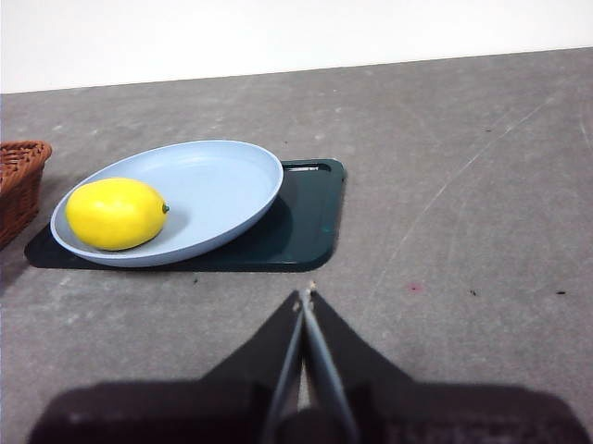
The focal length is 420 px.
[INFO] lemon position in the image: <116, 214>
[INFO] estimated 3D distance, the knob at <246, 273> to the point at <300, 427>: Not in the image.
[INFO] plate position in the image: <223, 179>
